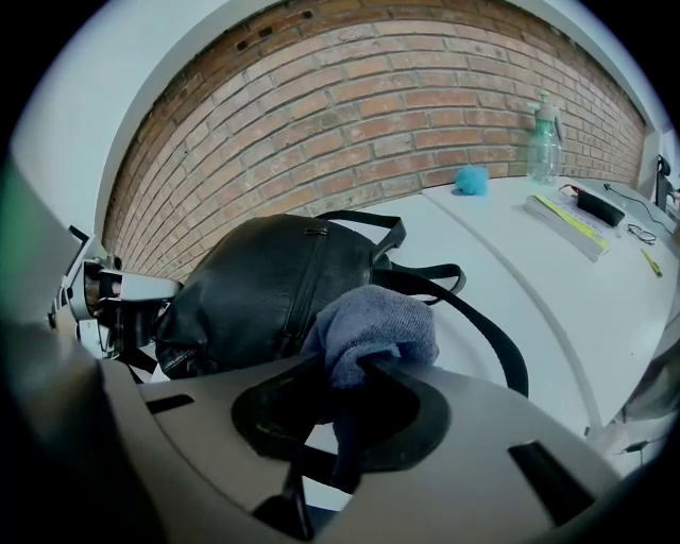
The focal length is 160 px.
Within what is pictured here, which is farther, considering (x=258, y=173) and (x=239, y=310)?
(x=258, y=173)

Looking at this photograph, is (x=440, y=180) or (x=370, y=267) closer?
(x=370, y=267)

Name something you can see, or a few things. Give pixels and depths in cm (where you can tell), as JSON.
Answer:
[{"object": "backpack", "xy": [266, 287], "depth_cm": 16.8}, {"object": "strap", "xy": [492, 326]}, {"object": "bunched grey-blue cloth", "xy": [371, 326], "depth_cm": 8.8}]

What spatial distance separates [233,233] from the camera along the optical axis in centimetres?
24.1

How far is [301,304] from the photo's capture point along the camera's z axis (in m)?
0.164

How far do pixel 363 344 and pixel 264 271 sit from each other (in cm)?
15.0

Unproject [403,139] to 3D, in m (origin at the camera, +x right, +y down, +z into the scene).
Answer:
(0.170, -0.377, 0.358)

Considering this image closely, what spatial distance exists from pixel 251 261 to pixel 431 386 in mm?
214

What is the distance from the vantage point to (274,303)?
0.159 m

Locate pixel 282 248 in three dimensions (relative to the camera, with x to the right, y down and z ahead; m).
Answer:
(-0.085, -0.035, 0.213)

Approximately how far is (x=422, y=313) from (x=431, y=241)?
224 mm

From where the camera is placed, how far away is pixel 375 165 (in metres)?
0.412

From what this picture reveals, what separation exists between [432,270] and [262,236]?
0.844 ft

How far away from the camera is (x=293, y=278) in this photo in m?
0.183

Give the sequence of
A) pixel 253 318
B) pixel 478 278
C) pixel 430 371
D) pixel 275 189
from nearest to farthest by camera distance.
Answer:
pixel 430 371
pixel 253 318
pixel 478 278
pixel 275 189

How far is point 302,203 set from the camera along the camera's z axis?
1.614 ft

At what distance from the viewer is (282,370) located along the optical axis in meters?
0.069

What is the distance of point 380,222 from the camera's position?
0.367m
